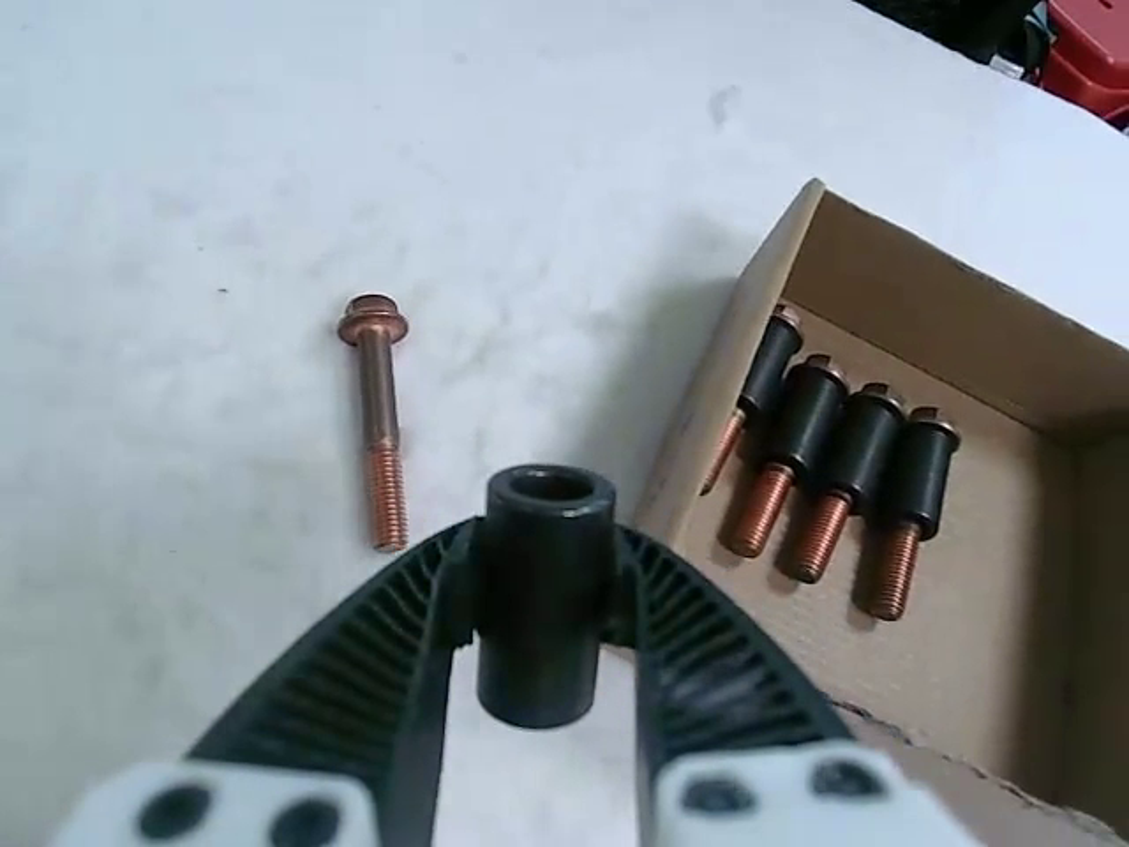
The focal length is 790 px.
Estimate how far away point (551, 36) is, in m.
0.33
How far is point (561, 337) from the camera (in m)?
0.26
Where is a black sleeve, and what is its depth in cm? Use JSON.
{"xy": [549, 618], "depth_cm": 12.1}
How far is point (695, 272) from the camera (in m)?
0.29
